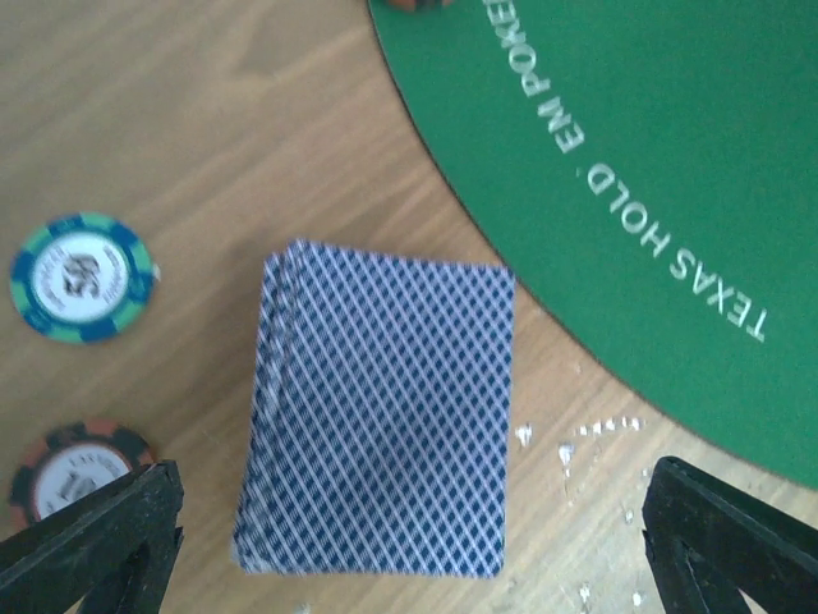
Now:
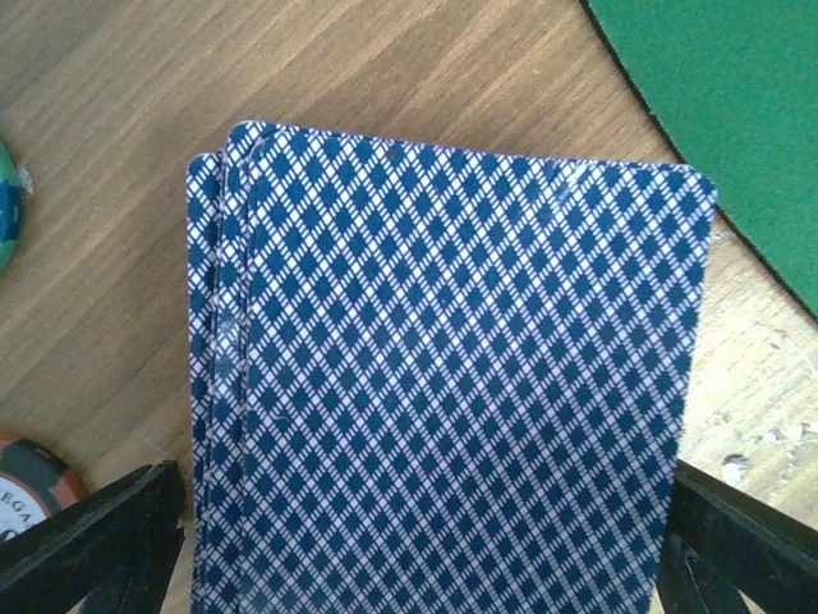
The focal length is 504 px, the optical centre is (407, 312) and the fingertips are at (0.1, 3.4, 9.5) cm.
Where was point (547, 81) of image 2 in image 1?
[443, 233]
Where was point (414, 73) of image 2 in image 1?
[375, 227]
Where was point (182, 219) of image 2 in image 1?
[244, 294]
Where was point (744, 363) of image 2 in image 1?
[562, 384]
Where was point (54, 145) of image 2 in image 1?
[176, 254]
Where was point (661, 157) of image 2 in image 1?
[497, 264]
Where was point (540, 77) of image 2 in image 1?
[439, 231]
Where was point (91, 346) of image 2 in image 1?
[177, 369]
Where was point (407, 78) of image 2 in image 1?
[371, 229]
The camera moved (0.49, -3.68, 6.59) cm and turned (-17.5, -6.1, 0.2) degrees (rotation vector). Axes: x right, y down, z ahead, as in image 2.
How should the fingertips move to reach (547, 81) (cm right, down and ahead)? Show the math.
Same point in image 1: (443, 233)
Lens distortion: small
Corrected for the turn = (443, 233) rotated by (17.5, 6.1, -0.2) degrees = (504, 59)
Shift in x = 504 - 547 = -43 px
Pixels from centre = 504 - 407 = 97 px
Depth = (focal length · move right - pixels from centre · move ahead) / shift = (504 · 0.49 - 97 · 6.59) / (-43) = (246.96 - 639.23) / (-43) = -392.27 / (-43) = 9.1 cm
Right of the camera = (x - centre x) · depth / focal length = (547 - 407) · 9.1 / 504 = 2.5 cm
Down from the camera = (y - centre y) · depth / focal length = (81 - 312) · 9.1 / 504 = -4.2 cm
Offset = (right, down, depth) - fingertips = (2.5, -4.2, 9.1) - (0.1, 3.4, 9.5) = (2.4, -7.6, -0.4) cm
Would the fingertips close on that exact spot? no
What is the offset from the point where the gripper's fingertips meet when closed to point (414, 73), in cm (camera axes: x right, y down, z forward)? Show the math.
Same point in image 1: (375, 227)
Lens distortion: small, but the point shifts too little to triangulate reliably
Depth by eye ≈ 8.6 cm
Right of the camera = (x - centre x) · depth / focal length = (414 - 407) · 8.6 / 504 = 0.1 cm
Down from the camera = (y - centre y) · depth / focal length = (73 - 312) · 8.6 / 504 = -4.1 cm
Offset = (right, down, depth) - fingertips = (0.1, -4.1, 8.6) - (0.1, 3.4, 9.5) = (0.0, -7.5, -0.9) cm
Would the fingertips close on that exact spot? no
